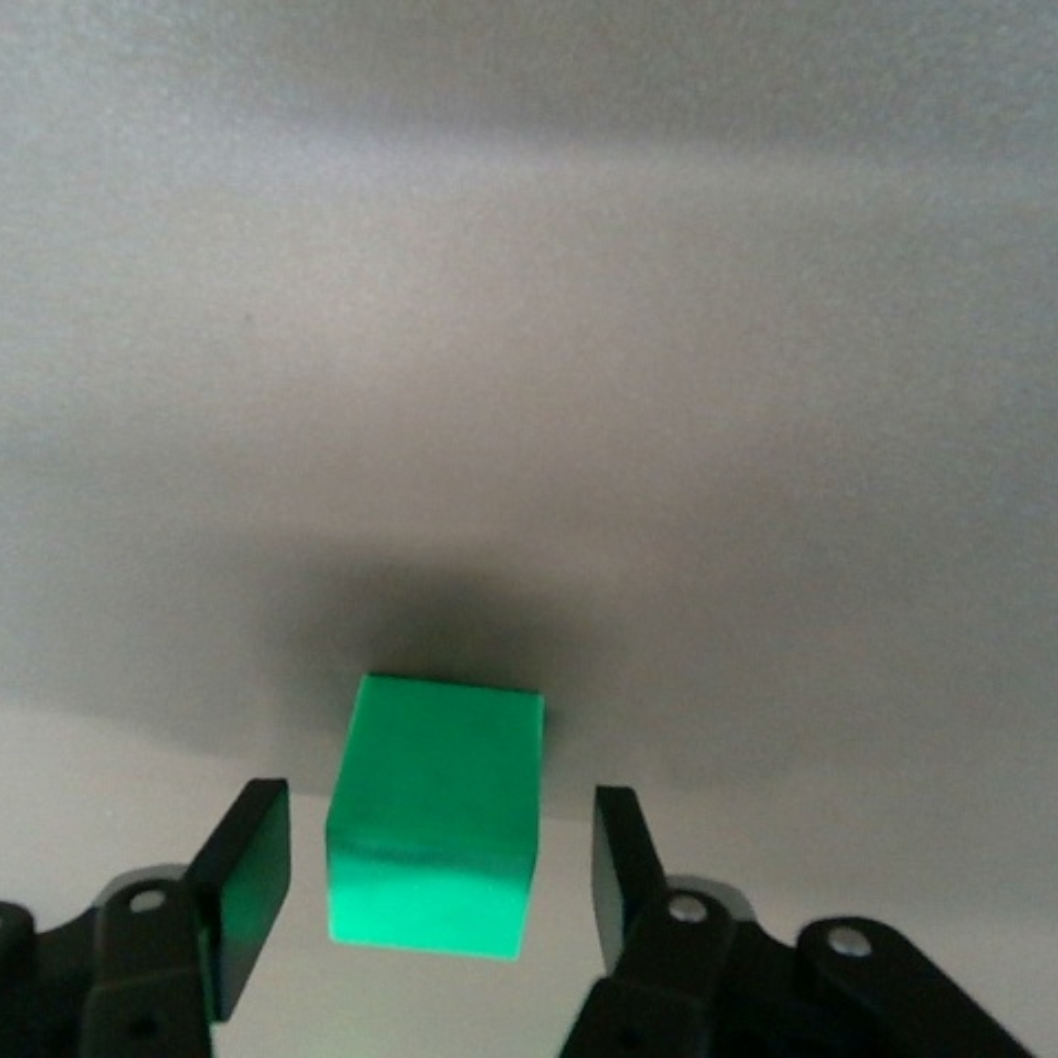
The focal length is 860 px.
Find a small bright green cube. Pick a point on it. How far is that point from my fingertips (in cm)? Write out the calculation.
Where the fingertips would meet: pixel (436, 861), depth: about 16.4 cm
Small bright green cube: pixel (433, 816), depth: about 14.0 cm
Forward = object depth - fingertip depth = 14.0 - 16.4 = -2.4 cm
Right of the fingertips: about 0.1 cm
Down from the fingertips: about -1.6 cm
Straight-line distance = sqrt(forward^2 + right^2 + down^2) = sqrt((-2.4)^2 + 0.1^2 + (-1.6)^2) = 2.9 cm
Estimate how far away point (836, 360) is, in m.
0.117
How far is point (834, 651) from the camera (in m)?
0.149
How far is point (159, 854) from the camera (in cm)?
20.5
